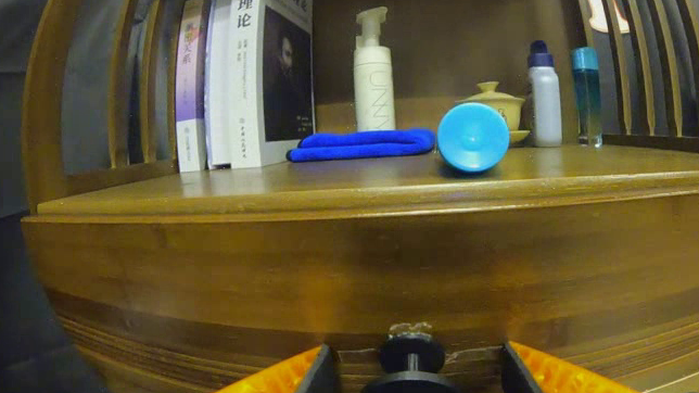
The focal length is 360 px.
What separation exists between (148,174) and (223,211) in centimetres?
24.0

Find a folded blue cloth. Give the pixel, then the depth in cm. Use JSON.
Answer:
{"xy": [363, 146], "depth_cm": 33.0}

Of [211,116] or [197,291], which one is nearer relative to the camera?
[197,291]

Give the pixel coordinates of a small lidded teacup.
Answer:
(492, 101)

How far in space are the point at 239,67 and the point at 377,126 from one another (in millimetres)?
162

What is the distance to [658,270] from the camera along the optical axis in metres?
0.109

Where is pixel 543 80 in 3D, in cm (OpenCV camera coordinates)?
(19.8, -14.3, 31.5)

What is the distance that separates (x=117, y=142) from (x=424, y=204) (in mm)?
301

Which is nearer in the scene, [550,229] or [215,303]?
[550,229]

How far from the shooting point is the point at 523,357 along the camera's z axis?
116 millimetres

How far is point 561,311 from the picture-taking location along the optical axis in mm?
121

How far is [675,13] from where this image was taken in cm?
18.8

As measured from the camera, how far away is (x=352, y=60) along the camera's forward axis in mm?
465

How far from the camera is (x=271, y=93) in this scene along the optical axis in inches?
13.91

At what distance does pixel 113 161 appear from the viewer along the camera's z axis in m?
0.278

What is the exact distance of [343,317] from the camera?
13.8 centimetres

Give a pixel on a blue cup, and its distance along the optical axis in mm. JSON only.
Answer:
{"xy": [472, 138], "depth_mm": 141}

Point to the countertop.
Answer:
(599, 173)

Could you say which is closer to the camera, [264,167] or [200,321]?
[200,321]

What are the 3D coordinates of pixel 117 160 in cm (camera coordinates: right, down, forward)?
(-22.3, -3.9, 28.4)

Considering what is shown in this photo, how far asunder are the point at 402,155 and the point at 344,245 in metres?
0.204

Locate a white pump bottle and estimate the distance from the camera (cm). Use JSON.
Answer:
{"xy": [373, 74], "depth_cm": 36.5}
